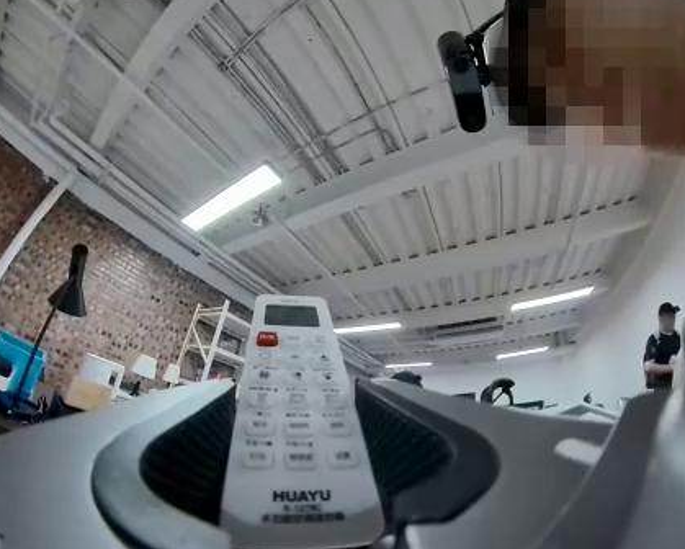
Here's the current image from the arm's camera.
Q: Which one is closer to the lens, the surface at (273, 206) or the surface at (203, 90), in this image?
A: surface at (203, 90)
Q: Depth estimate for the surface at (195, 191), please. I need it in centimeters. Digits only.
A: 242
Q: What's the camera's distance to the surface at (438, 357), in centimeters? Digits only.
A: 549
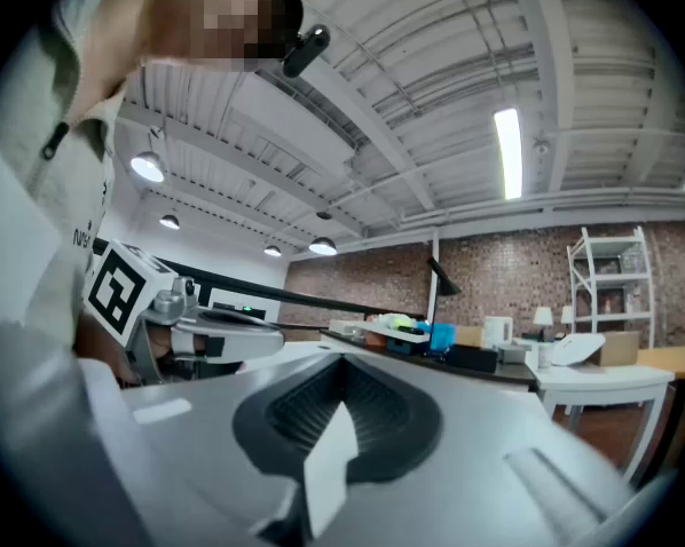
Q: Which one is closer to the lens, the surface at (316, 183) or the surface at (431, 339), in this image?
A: surface at (431, 339)
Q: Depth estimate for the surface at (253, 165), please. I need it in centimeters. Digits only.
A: 238
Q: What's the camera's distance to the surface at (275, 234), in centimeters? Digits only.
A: 515
